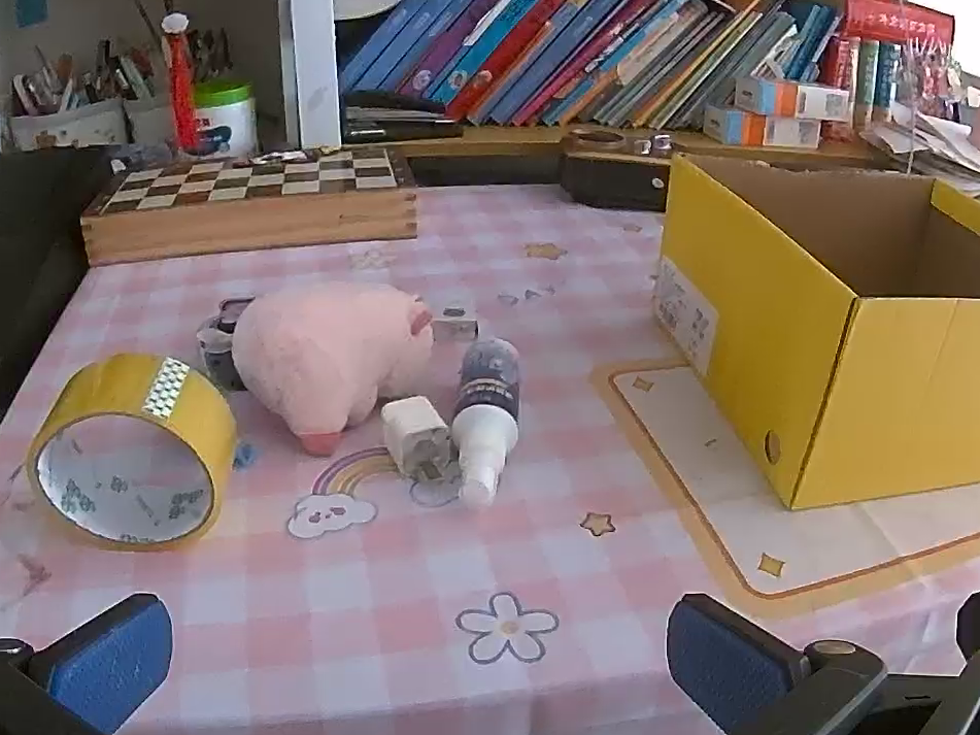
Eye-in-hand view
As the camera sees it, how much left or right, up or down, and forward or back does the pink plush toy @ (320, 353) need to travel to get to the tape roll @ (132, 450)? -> 10.5 centimetres to the left / 4.9 centimetres down / 1.9 centimetres forward.
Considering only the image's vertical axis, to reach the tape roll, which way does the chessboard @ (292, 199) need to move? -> Down.
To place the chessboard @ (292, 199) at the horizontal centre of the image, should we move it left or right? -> Right.
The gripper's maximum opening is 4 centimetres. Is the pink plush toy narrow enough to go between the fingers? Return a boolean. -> False
